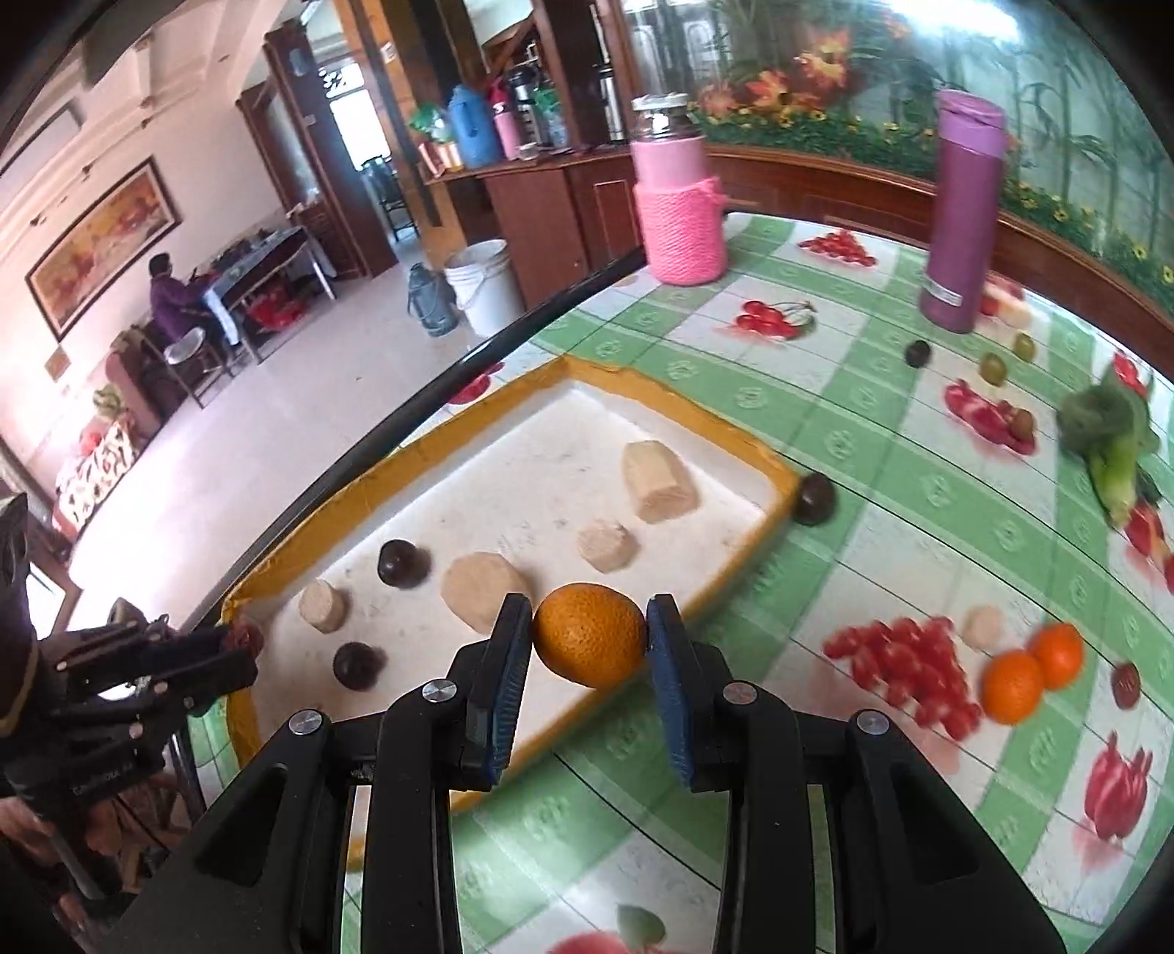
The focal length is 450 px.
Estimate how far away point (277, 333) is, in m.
3.034
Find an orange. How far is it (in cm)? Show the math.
Pixel: (588, 630)
Edge pixels: (535, 614), (643, 653)
Size in pixels = √((643 - 535)² + (653 - 614)²) = 115 px
Actual size ≈ 3.0 cm
Depth = focal length × actual size / size in pixels = 450 × 3.0 / 115 = 11.7 cm
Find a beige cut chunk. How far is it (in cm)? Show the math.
Pixel: (662, 492)
Edge pixels: (645, 441), (671, 518)
Size in pixels = √((671 - 645)² + (518 - 441)²) = 81 px
Actual size ≈ 4.2 cm
Depth = focal length × actual size / size in pixels = 450 × 4.2 / 81 = 23.3 cm
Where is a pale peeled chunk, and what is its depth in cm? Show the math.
Pixel: (609, 548)
Edge pixels: (586, 525), (626, 565)
Size in pixels = √((626 - 586)² + (565 - 525)²) = 57 px
Actual size ≈ 2.8 cm
Depth = focal length × actual size / size in pixels = 450 × 2.8 / 57 = 22.1 cm
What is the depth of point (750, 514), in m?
0.224
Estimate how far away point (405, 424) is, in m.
0.336
